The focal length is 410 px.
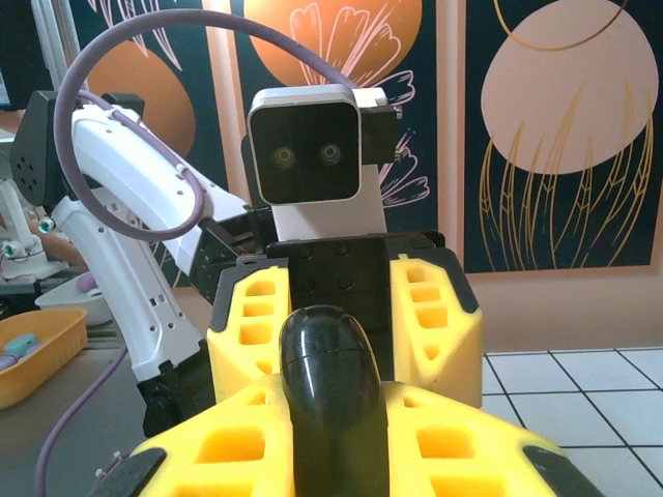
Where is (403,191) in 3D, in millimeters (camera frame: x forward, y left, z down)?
(677, -120, -102)

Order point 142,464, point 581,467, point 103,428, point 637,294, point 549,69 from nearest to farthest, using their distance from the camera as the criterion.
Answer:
point 142,464 < point 581,467 < point 103,428 < point 549,69 < point 637,294

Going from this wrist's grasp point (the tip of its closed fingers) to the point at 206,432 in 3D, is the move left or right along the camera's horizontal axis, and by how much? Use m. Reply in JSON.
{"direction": "left", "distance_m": 0.023}

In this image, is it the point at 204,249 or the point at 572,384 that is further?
the point at 572,384

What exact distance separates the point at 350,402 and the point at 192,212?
0.835 feet

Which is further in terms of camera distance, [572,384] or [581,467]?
[572,384]

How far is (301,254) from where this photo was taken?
0.585 feet

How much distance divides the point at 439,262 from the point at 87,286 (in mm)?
1042

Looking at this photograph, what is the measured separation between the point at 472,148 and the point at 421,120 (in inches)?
3.72

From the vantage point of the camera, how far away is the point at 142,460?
61mm

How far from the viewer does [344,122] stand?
15.1 cm

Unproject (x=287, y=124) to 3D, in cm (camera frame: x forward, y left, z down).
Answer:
(14.9, 1.6, -4.7)

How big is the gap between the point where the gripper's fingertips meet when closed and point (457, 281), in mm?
69

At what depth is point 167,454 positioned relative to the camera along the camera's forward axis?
6.2 centimetres

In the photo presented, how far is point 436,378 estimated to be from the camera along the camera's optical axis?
0.108m

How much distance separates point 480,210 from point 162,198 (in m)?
0.523

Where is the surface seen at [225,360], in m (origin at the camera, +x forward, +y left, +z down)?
(0.119, 0.031, 0.032)

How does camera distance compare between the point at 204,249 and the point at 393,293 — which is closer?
the point at 393,293

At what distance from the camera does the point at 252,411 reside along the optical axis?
7.5 cm

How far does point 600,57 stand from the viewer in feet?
1.968

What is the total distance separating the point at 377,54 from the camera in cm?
61.7

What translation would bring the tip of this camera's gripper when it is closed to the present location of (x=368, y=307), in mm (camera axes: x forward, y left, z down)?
(87, -14, -11)

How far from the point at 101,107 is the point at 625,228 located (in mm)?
759

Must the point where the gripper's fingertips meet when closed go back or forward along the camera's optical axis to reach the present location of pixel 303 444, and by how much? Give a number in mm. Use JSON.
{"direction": "back", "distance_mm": 22}

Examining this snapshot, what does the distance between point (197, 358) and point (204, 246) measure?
18.1 cm

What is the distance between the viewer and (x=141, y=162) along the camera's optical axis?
33.3 centimetres

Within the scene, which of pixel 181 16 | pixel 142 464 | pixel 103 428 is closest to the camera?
pixel 142 464
